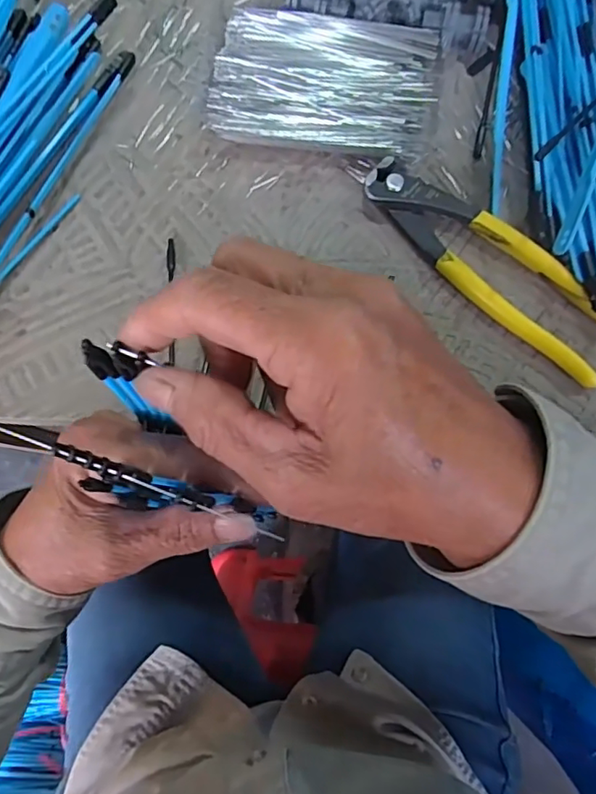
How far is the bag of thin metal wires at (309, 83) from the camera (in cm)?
33.2
